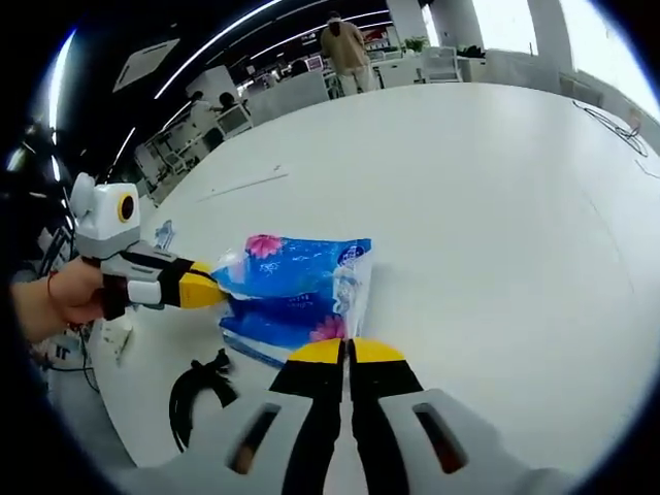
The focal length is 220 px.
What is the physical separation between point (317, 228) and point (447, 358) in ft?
0.59

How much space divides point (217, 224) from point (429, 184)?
0.33m

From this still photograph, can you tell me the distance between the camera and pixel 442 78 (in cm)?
201.0

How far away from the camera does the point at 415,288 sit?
0.16m

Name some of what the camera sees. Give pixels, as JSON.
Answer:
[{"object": "black cable", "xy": [196, 386]}]

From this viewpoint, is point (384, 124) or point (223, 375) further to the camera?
point (384, 124)

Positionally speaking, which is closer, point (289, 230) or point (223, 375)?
point (223, 375)

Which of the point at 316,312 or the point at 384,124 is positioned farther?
the point at 384,124

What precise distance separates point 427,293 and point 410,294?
13 mm

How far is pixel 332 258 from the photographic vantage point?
0.530 ft

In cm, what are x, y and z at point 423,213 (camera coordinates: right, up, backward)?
(8.0, 2.5, -20.3)

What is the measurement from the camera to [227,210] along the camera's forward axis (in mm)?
348

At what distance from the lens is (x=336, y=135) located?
0.42m

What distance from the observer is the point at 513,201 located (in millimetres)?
174

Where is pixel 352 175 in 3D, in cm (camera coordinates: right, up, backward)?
(1.4, 8.7, -28.8)

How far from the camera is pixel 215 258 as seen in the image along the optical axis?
10.41 inches

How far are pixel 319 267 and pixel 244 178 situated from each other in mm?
360

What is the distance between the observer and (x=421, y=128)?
0.34 meters
